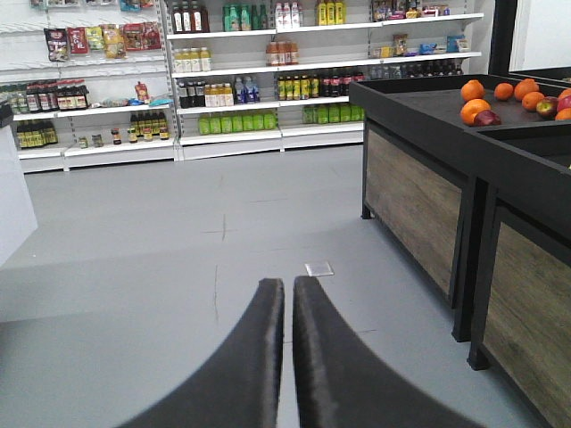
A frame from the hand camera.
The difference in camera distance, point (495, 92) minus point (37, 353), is 0.40 meters.
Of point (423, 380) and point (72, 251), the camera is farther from point (72, 251).
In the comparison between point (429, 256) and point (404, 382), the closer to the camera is point (404, 382).
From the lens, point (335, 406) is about 0.06 meters away.
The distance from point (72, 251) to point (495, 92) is 2.24 meters.
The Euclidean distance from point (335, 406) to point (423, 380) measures 1.48 meters.
